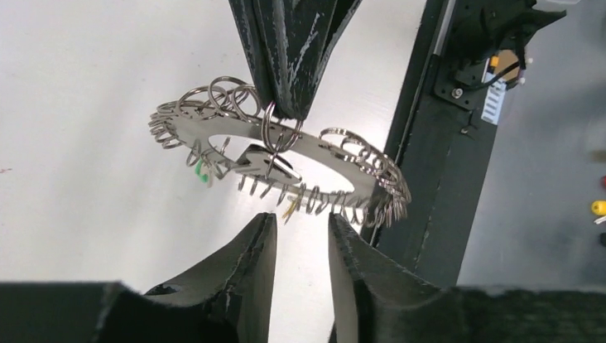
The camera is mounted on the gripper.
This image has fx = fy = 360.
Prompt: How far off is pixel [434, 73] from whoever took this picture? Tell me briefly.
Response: 51.1 cm from the camera.

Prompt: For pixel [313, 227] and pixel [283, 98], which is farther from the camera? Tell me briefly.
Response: Pixel [313, 227] is farther.

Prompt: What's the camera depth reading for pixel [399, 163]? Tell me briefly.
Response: It's about 49.3 cm away.

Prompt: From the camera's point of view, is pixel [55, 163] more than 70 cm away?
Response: Nope.

